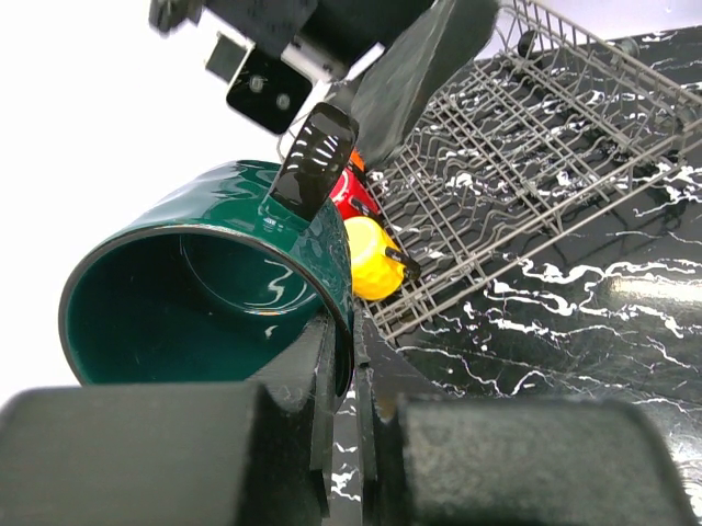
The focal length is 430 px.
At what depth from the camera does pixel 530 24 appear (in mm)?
665

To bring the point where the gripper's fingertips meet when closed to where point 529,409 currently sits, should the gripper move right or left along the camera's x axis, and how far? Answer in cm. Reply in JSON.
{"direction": "right", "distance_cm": 1.6}

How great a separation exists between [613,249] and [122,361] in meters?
0.522

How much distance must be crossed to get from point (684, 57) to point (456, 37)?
62.2 cm

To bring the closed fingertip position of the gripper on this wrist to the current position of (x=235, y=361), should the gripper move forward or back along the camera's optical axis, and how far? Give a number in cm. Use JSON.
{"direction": "forward", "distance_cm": 2.1}

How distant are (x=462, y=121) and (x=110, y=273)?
65.8cm

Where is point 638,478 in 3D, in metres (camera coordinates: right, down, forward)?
(0.021, 0.015, 0.030)

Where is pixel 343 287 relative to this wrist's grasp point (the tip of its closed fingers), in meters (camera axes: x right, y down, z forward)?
(-0.001, -0.013, -0.015)

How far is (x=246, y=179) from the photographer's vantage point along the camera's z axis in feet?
0.466

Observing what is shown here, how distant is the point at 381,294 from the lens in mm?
585

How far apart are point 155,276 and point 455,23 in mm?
137

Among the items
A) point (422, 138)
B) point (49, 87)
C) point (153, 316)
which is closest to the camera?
point (153, 316)

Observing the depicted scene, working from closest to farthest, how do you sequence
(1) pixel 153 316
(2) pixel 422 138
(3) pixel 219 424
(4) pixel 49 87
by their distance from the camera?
(3) pixel 219 424, (1) pixel 153 316, (4) pixel 49 87, (2) pixel 422 138

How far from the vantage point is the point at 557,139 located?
0.589 meters

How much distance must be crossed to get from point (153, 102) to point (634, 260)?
680mm

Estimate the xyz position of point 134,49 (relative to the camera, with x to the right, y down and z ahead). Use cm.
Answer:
(-31.2, -31.1, 60.5)

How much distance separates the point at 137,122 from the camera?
2.029 ft

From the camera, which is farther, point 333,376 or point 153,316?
point 153,316

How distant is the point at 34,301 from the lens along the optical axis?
0.533 metres

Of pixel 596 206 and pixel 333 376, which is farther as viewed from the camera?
pixel 596 206

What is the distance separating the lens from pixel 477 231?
0.585 meters

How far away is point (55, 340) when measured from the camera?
556 mm

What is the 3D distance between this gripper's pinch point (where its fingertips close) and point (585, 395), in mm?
395

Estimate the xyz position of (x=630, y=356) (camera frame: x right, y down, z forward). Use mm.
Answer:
(287, 93, 437)

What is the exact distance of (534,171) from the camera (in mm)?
587

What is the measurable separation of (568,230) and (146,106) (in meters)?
0.608
